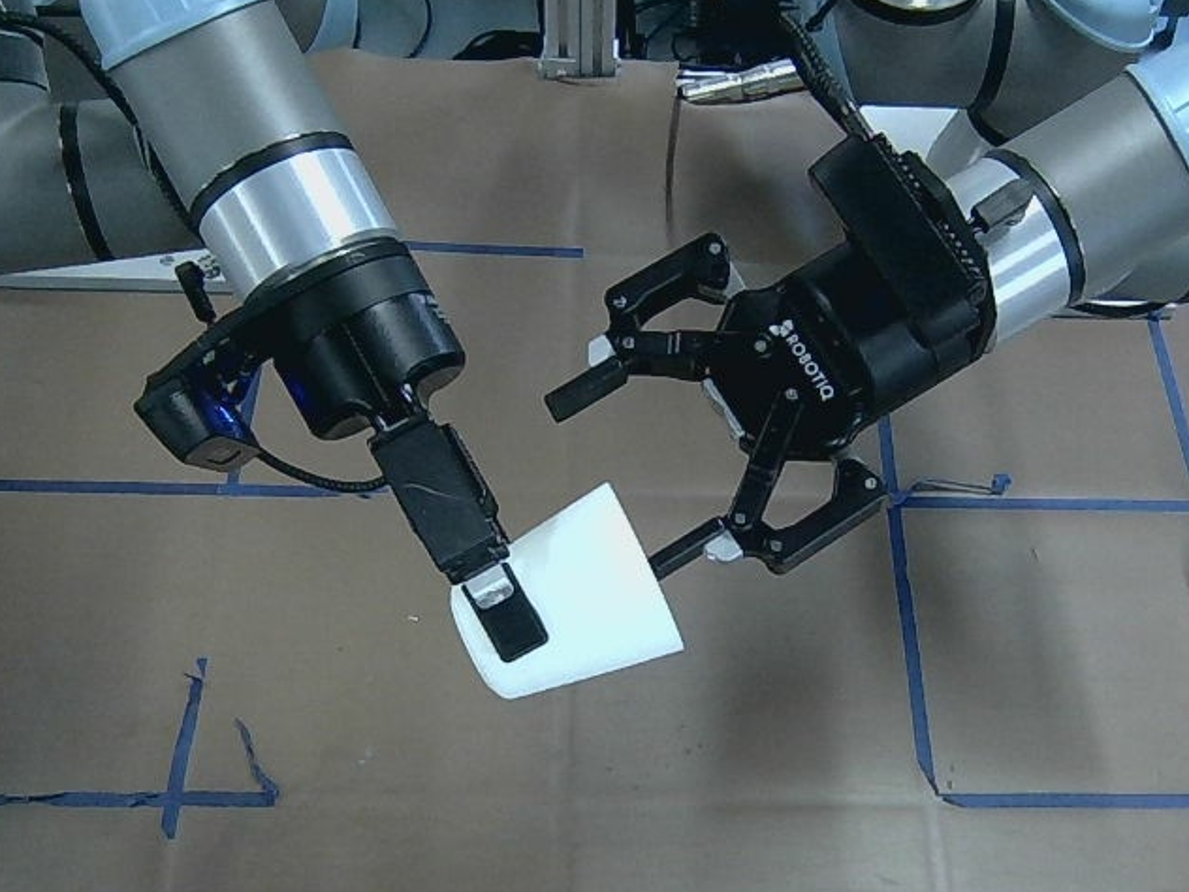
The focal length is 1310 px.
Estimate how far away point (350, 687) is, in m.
0.89
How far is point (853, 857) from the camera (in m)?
0.84
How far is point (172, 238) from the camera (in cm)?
64.7
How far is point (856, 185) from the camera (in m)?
0.50
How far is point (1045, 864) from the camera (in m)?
0.85
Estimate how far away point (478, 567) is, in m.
0.53
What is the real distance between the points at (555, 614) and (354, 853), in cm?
35.1
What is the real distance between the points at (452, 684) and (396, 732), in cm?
5.2
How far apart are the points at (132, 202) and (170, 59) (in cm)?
11.4
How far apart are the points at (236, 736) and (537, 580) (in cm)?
39.9
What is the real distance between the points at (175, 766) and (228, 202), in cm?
44.1
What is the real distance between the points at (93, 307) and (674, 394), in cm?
46.6
